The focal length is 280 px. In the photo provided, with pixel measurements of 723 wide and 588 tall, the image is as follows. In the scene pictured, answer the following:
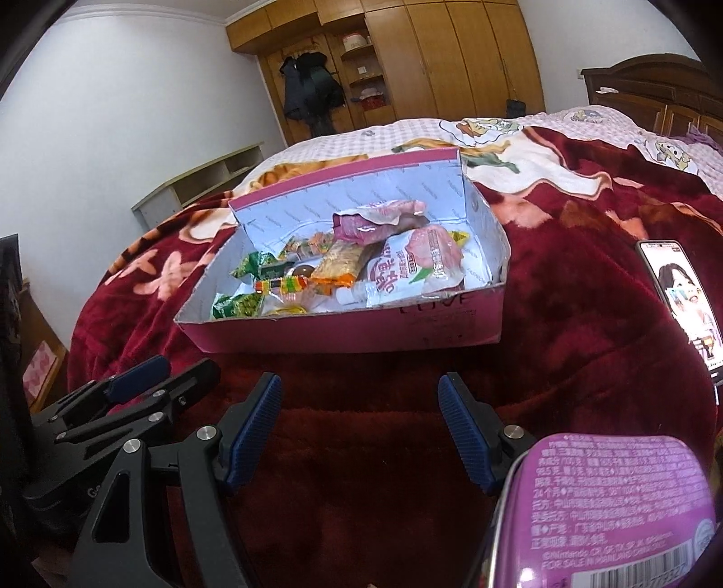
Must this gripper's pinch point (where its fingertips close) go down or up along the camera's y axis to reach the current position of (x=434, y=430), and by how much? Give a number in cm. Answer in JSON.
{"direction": "down", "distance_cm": 3.3}

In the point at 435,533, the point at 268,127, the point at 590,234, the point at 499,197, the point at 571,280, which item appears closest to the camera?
the point at 435,533

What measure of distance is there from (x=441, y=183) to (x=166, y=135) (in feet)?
6.98

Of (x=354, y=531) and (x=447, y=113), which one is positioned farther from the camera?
(x=447, y=113)

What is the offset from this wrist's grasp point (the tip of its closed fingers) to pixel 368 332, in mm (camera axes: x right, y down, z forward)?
(3, -19, 46)

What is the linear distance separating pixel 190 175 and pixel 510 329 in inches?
69.93

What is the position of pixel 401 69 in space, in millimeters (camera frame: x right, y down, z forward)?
(373, -2246, 1939)

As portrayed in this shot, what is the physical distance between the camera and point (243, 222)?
321 millimetres

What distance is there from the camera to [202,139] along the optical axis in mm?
1698

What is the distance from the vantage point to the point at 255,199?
296mm

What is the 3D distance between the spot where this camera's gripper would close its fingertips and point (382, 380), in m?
0.05

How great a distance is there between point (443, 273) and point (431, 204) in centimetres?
13.3

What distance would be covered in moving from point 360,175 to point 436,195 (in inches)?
3.15

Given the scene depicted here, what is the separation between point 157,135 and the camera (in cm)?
125.9

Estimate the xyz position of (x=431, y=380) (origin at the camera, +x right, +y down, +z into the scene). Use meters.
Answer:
(0.042, 0.047, 0.163)

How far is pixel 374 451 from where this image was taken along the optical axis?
5.45 inches

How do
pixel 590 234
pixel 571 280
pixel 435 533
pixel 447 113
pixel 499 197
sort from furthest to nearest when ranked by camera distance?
pixel 447 113 > pixel 499 197 > pixel 590 234 > pixel 571 280 > pixel 435 533

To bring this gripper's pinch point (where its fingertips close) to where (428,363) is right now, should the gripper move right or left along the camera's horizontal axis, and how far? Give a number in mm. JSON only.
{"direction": "right", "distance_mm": 42}

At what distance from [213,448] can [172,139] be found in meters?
2.26

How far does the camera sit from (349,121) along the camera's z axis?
9.123 feet

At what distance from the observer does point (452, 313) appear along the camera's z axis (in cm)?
15.6

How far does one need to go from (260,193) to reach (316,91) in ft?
10.26

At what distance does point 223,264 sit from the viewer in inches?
11.57

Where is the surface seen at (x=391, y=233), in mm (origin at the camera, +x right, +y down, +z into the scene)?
(23, -58, 222)

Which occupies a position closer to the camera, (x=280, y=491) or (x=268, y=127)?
(x=280, y=491)

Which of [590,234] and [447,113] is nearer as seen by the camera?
[590,234]

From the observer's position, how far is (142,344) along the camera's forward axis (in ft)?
0.84
